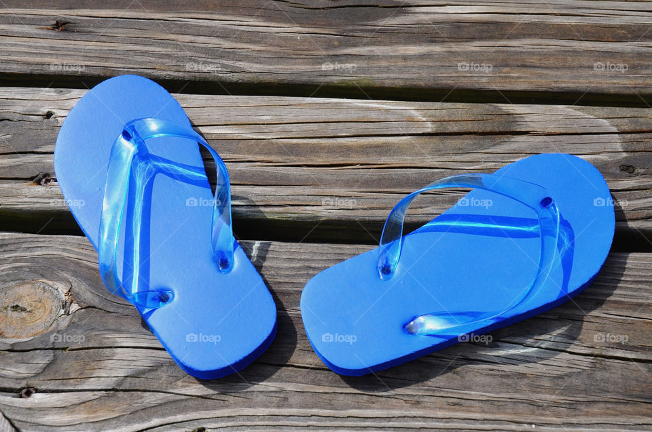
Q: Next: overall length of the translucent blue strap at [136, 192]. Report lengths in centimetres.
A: 14.0
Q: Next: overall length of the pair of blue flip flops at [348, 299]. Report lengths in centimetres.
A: 39.3
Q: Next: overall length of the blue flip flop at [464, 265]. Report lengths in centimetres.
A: 24.9
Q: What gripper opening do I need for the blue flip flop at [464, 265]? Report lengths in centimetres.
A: 11.9
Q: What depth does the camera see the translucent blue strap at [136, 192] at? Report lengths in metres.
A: 0.672
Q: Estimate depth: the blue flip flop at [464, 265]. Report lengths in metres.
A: 0.653
